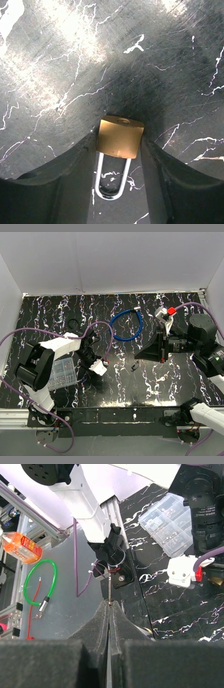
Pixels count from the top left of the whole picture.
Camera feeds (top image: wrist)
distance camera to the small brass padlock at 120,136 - 13.8 cm
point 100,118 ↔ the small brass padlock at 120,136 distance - 2.2 cm
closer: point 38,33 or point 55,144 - point 38,33
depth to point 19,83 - 14.7 cm
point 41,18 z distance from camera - 13.1 cm
